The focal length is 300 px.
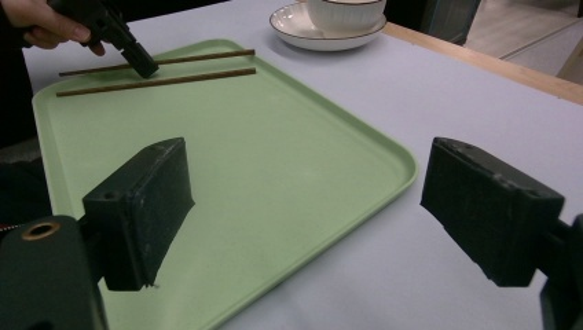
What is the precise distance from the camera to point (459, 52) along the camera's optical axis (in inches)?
17.74

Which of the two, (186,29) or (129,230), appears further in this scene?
(186,29)

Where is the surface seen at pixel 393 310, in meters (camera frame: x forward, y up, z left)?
(0.178, -0.087, -0.061)

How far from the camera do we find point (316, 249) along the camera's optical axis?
0.197 m

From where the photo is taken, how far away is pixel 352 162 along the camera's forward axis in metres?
0.266

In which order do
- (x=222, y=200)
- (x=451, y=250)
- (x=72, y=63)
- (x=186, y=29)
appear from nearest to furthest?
(x=451, y=250)
(x=222, y=200)
(x=72, y=63)
(x=186, y=29)

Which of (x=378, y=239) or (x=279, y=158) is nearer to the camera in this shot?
(x=378, y=239)

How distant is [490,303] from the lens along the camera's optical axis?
17.8 cm

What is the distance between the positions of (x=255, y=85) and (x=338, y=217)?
218 millimetres

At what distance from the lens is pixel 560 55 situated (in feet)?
7.122

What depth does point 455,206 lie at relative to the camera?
3.43 inches

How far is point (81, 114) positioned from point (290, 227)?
0.289 meters

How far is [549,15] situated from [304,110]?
367.9cm

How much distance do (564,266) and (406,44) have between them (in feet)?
1.508

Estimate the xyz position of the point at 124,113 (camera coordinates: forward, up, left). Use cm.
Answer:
(33.9, 5.8, 19.0)

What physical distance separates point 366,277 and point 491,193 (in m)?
0.136

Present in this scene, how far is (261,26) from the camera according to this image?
0.538 meters

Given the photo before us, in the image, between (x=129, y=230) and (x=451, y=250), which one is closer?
(x=129, y=230)

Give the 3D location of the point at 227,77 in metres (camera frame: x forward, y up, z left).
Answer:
(0.391, 0.114, 0.083)

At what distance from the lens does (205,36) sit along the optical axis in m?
0.515

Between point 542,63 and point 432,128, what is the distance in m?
2.520

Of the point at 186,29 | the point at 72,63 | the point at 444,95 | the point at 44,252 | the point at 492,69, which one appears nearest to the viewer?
the point at 44,252

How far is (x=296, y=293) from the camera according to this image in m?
0.187
